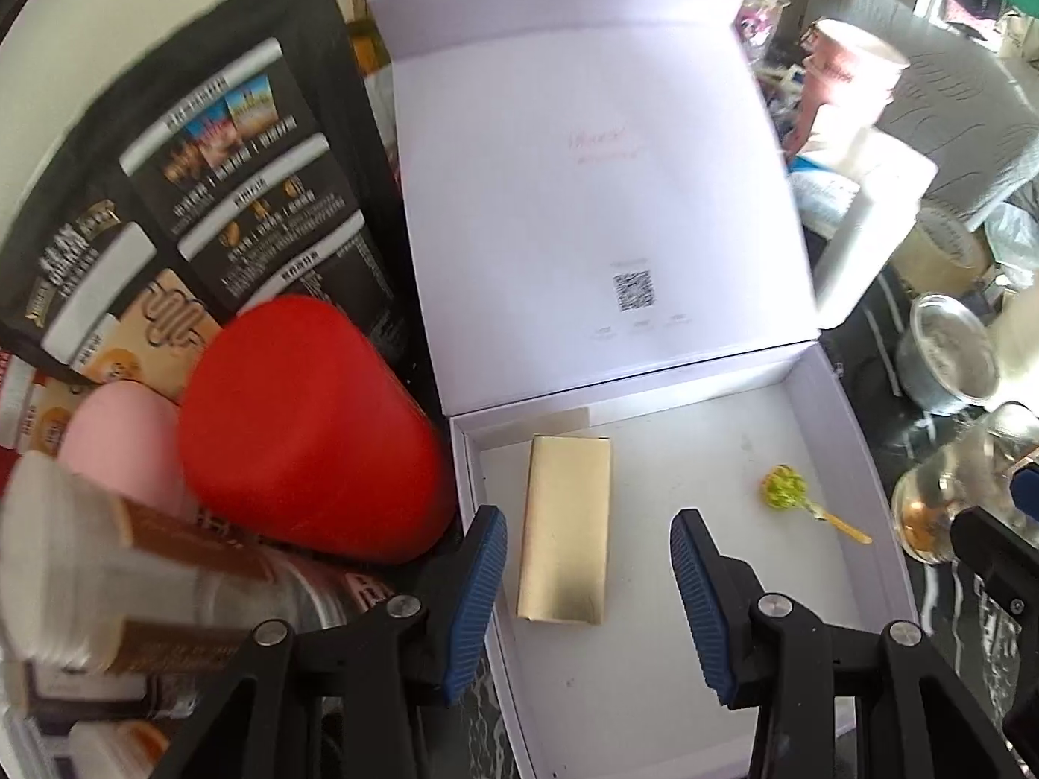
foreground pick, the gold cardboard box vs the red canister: The red canister.
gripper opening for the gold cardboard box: 4.3 cm.
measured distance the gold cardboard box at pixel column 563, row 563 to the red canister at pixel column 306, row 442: 13.6 cm.
